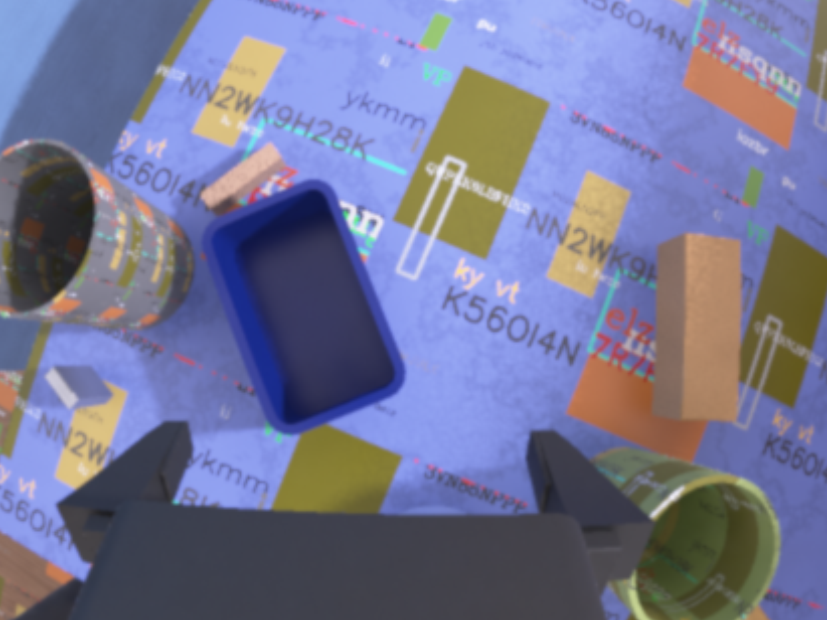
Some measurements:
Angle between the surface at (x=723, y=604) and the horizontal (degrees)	90°
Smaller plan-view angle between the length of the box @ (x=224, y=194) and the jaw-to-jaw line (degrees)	38°
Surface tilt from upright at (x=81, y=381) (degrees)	0°
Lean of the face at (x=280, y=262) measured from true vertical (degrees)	90°
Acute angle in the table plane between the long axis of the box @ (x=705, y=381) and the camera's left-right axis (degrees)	87°
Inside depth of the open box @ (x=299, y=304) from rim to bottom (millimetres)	55 mm
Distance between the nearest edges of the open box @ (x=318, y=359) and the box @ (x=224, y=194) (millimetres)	23 mm
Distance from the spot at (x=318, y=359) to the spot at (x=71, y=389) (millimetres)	167 mm
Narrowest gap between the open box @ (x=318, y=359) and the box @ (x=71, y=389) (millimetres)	116 mm
